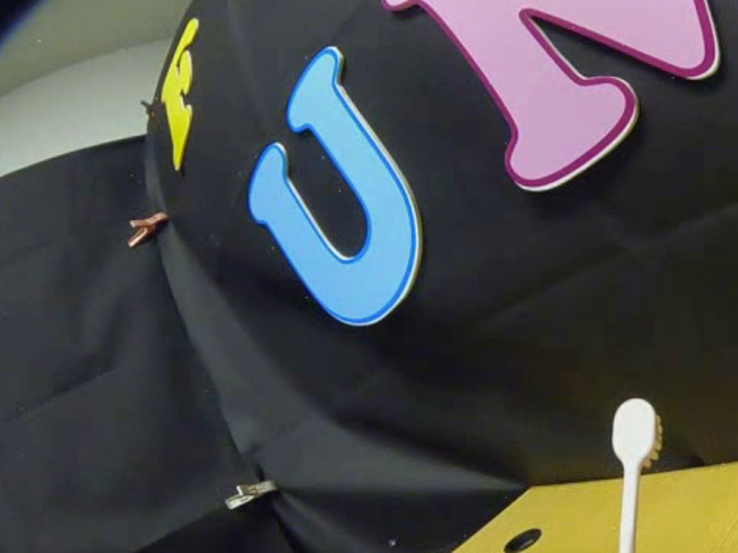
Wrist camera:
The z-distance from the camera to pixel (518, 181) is 40.2 cm.
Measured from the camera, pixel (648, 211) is 32.4 cm away.
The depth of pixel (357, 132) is 52.6 cm.
